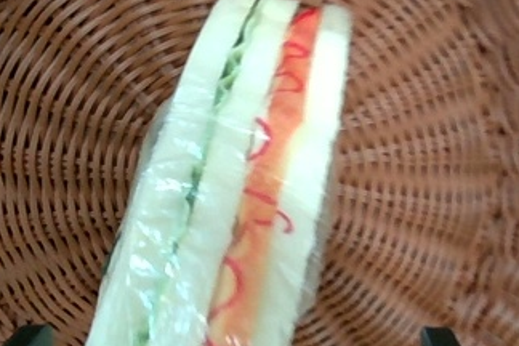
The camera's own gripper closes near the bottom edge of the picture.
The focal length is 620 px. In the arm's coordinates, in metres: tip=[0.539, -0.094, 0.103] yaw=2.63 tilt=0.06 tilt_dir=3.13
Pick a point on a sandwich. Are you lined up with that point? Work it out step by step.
Sandwich: pixel (234, 225)
Spot straight below the gripper: (241, 335)
Offset right in the picture ≈ -0.002 m
Offset up in the picture ≈ 0.029 m
Picture right, in the arm's axes = (cos(yaw), sin(yaw)) = (cos(2.63), sin(2.63)) = (-0.872, 0.490)
Picture up, in the arm's axes = (-sin(yaw), cos(yaw)) = (-0.490, -0.872)
Move = offset right × picture right + offset up × picture up = -0.002 × (-0.872, 0.490) + 0.029 × (-0.490, -0.872) = (-0.012, -0.026) m
New position = tip + move = (0.539, -0.094) + (-0.012, -0.026) = (0.527, -0.120) m
Distance to move = √((-0.012)² + (-0.026)²) = 0.029 m
Lined up (within 0.02 m)? 0.029 ≥ 0.02, so no
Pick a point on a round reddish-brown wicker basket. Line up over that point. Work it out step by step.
Round reddish-brown wicker basket: pixel (492, 63)
Spot straight below the gripper: (241, 335)
Offset right in the picture ≈ 0.098 m
Offset up in the picture ≈ 0.069 m
Picture right, in the arm's axes = (cos(yaw), sin(yaw)) = (cos(2.63), sin(2.63)) = (-0.872, 0.490)
Picture up, in the arm's axes = (-sin(yaw), cos(yaw)) = (-0.490, -0.872)
Move = offset right × picture right + offset up × picture up = 0.098 × (-0.872, 0.490) + 0.069 × (-0.490, -0.872) = (-0.119, -0.012) m
New position = tip + move = (0.539, -0.094) + (-0.119, -0.012) = (0.420, -0.106) m
Distance to move = √((-0.119)² + (-0.012)²) = 0.120 m
Lined up already (within 0.02 m)? 0.120 ≥ 0.02, so no
